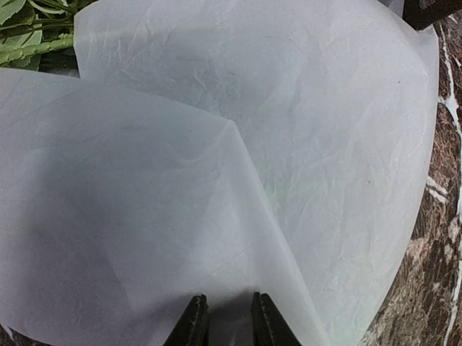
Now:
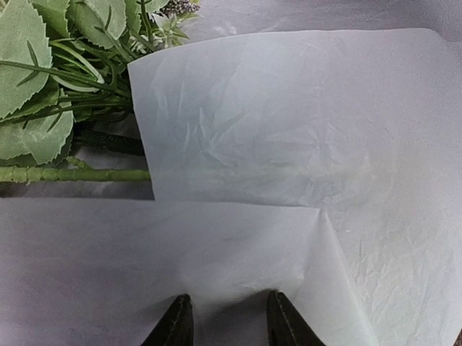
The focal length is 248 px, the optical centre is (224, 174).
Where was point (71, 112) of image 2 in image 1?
[40, 31]
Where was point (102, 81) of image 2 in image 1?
[66, 5]
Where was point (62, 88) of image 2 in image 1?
[36, 14]
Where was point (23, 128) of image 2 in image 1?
[2, 44]
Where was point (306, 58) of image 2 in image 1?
out of view
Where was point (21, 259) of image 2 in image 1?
out of view
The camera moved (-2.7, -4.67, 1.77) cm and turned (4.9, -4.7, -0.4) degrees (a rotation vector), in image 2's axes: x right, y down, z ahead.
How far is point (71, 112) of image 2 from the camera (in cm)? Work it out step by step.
In image 1: (40, 31)
Lens distortion: too large to triangulate
Depth by eye ≈ 9.8 cm
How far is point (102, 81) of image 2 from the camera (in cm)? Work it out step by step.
In image 1: (66, 5)
Lens distortion: too large to triangulate
Depth by eye ≈ 9.7 cm
